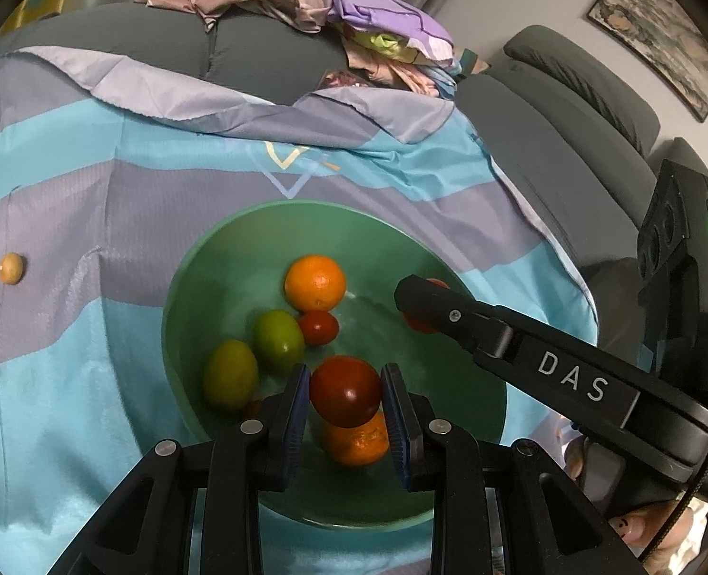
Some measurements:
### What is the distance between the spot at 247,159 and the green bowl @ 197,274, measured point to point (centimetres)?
24.1 centimetres

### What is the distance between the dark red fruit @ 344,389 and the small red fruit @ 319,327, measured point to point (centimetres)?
9.7 centimetres

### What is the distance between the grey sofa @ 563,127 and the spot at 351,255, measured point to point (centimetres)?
73.6 centimetres

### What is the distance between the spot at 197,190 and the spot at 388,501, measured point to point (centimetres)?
29.3 centimetres

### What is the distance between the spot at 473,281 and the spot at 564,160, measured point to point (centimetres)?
46.0 centimetres

